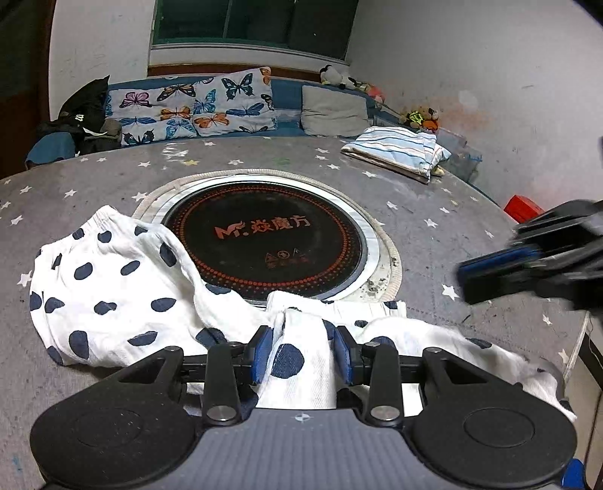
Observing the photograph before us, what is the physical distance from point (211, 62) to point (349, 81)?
3.922 feet

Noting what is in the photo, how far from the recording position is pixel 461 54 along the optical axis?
55.11 inches

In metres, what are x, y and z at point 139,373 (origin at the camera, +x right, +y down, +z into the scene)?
(-0.052, 0.035, 0.073)

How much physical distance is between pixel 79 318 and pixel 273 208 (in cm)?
24.8

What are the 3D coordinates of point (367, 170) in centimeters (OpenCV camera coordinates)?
(12.2, -17.9, 50.7)

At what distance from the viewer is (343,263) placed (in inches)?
10.98

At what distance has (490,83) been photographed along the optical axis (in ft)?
4.30

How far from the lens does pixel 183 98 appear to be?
1.40 metres

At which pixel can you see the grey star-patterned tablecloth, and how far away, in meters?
(94, 173), 0.339 meters

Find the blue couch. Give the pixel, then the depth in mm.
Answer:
(287, 96), 1794 mm

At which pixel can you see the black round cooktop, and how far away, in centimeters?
[267, 241], 28.5 centimeters

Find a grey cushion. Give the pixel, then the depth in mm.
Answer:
(334, 110), 1913 mm

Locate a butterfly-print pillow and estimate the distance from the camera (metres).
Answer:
(196, 104), 1.461 metres

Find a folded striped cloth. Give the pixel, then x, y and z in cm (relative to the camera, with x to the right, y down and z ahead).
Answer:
(396,150), at (20.0, -24.6, 54.7)

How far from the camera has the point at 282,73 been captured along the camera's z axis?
77.69 inches

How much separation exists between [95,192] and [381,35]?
2.89 meters

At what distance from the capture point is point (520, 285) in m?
0.15

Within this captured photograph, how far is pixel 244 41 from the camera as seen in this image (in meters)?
1.95

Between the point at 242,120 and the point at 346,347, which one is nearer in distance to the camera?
the point at 346,347

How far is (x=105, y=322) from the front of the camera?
0.15m

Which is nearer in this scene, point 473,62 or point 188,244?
point 188,244

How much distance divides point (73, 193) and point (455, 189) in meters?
0.73

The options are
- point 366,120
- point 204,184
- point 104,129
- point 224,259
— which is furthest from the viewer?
point 366,120
